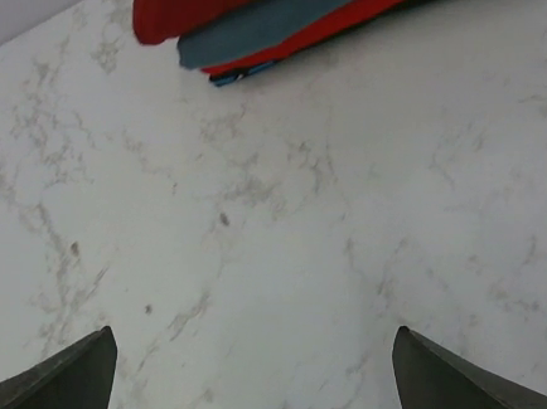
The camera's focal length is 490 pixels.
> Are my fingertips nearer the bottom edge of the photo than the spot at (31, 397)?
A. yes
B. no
B
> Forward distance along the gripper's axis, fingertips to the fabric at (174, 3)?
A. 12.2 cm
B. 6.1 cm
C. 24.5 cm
C
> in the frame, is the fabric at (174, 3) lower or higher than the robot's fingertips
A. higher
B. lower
A
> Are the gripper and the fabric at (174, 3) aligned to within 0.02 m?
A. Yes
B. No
B
